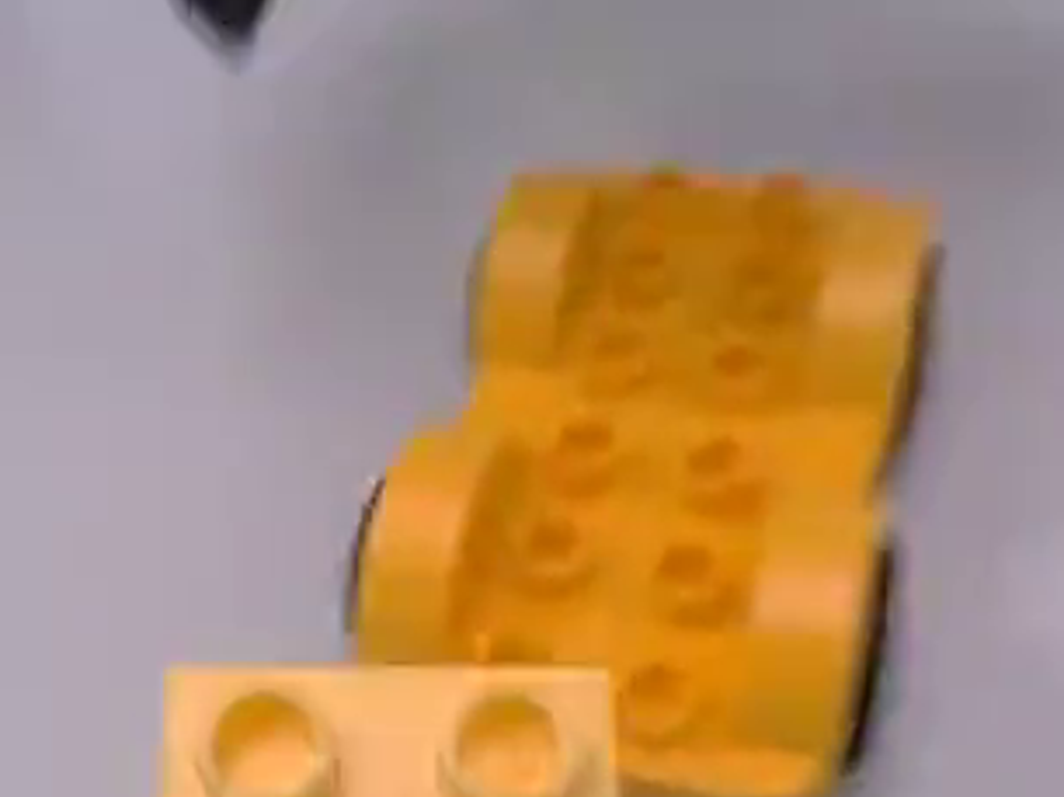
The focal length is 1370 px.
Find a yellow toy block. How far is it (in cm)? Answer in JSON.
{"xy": [745, 297], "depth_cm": 17.9}
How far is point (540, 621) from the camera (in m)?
0.155
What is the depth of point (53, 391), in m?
0.222
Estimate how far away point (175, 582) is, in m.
0.195
